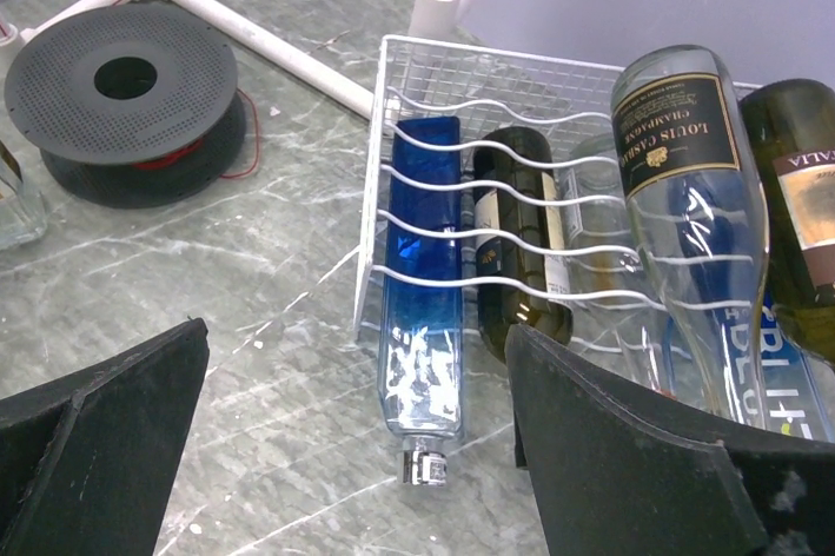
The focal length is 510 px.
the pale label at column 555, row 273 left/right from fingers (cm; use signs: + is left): -14.6
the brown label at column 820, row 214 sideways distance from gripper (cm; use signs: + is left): -29.8
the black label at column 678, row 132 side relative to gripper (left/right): right
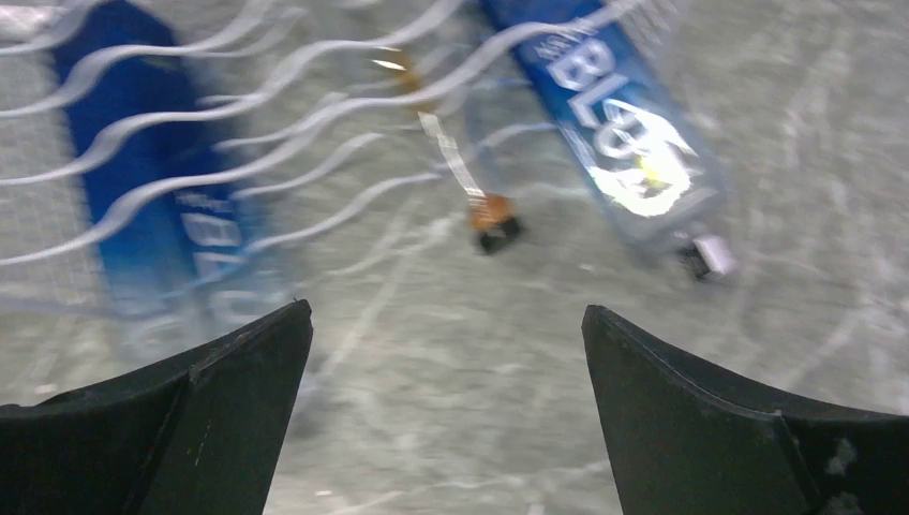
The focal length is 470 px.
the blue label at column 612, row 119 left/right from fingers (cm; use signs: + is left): -8.8
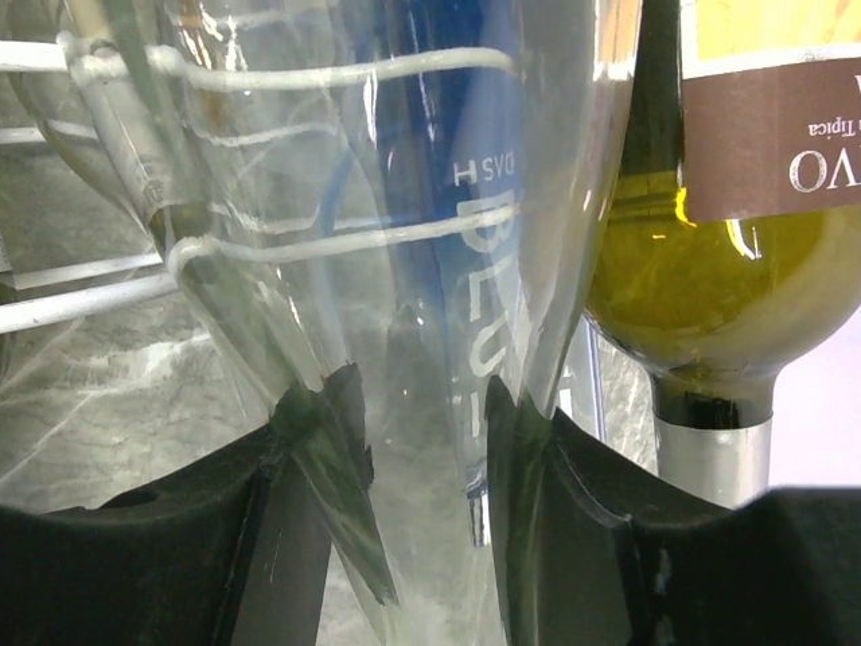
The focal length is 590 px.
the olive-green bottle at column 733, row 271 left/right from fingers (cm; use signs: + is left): -6.3
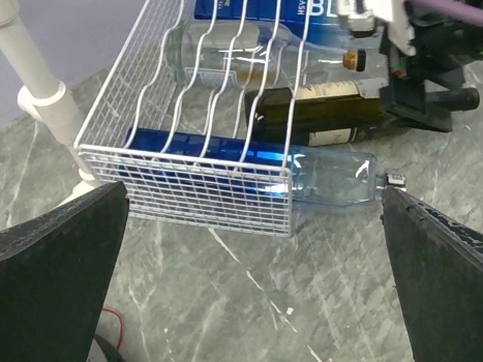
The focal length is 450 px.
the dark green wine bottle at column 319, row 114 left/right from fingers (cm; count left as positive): -5.6
